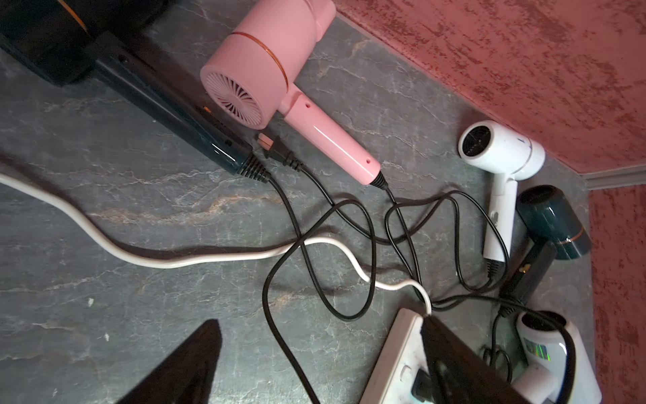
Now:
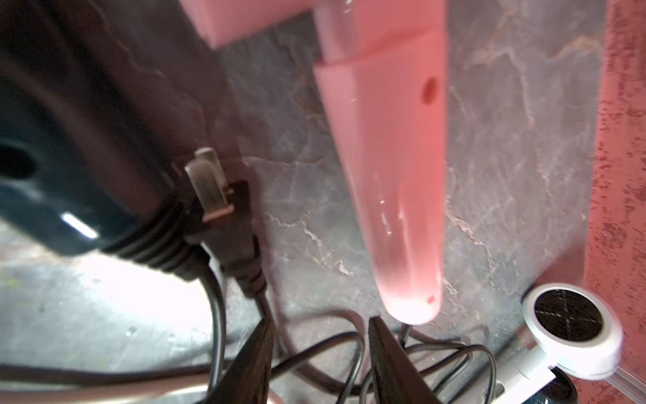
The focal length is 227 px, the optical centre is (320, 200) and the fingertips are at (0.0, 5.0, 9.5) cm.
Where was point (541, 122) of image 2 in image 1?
[369, 75]
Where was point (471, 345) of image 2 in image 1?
[446, 193]
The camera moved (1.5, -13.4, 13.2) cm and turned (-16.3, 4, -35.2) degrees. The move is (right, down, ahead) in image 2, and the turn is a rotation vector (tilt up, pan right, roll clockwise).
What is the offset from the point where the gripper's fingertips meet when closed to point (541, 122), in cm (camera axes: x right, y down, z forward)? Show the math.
Same point in image 1: (369, 75)
Lens distortion: small, but non-square pixels can throw off triangulation
Estimated depth ≈ 14.6 cm
Right of the camera ≈ 14.3 cm
Down from the camera ≈ -4.7 cm
Offset = (right, down, depth) − fingertips = (14.3, -4.7, 14.6) − (0.0, 5.0, 9.5) = (14.3, -9.7, 5.1) cm
Between the fingers? no
